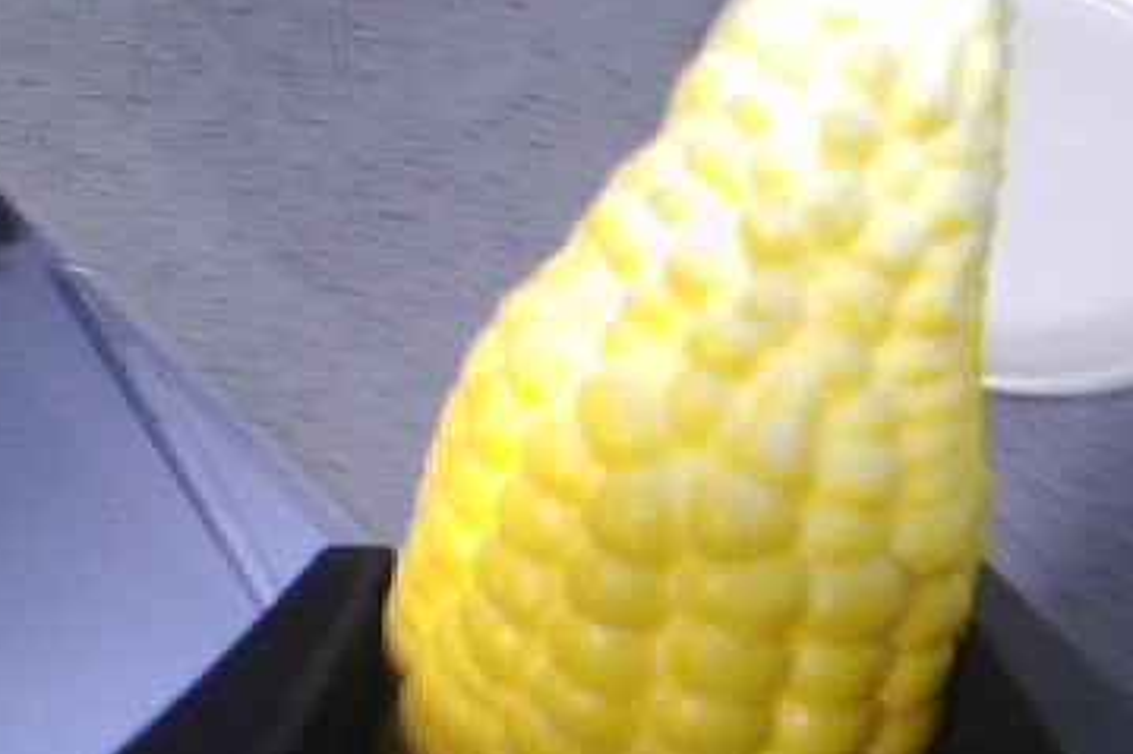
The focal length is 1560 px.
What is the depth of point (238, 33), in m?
0.548
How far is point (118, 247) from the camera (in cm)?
50.4
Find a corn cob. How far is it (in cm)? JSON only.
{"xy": [680, 604], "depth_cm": 9.3}
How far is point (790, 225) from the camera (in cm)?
9.4
